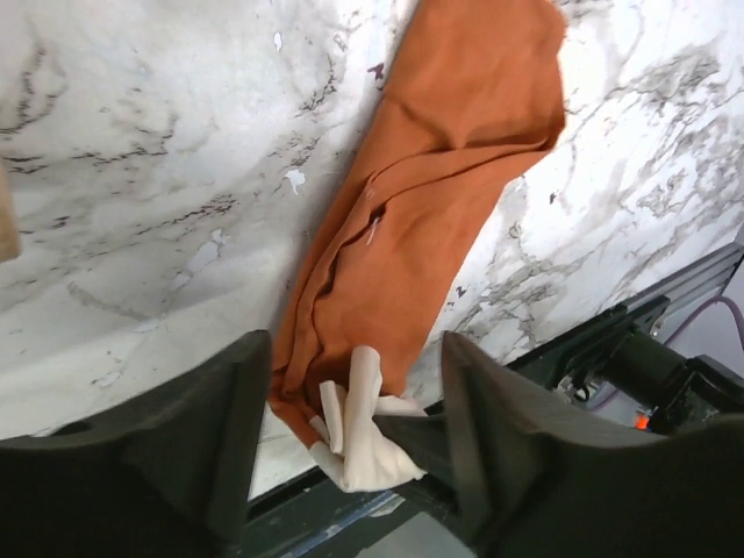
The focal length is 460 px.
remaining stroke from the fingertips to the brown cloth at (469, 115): 0.088 m
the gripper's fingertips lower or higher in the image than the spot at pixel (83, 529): higher
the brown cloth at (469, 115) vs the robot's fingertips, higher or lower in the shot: higher
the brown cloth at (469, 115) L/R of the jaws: right
